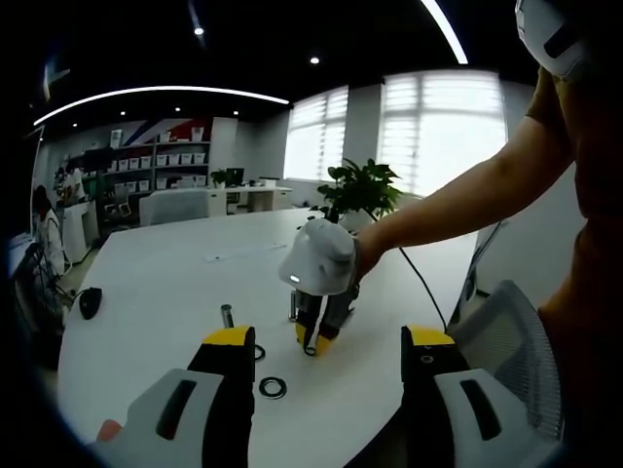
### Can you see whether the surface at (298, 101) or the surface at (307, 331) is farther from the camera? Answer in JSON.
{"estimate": "surface at (298, 101)"}

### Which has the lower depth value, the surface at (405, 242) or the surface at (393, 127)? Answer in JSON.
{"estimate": "surface at (405, 242)"}

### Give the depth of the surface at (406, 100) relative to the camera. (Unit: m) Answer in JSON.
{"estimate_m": 1.99}

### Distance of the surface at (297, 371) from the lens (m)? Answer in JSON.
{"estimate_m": 0.24}

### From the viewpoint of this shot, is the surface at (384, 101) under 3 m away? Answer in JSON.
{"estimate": true}

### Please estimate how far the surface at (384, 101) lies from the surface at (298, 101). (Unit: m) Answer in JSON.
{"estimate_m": 2.11}

